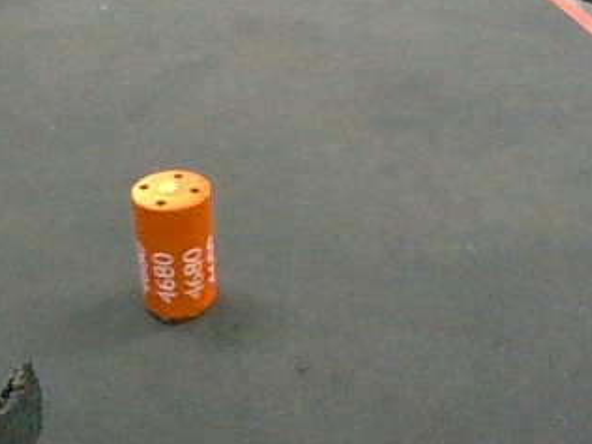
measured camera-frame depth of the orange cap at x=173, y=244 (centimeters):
41
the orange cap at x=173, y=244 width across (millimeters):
43
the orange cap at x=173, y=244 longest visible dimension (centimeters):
9
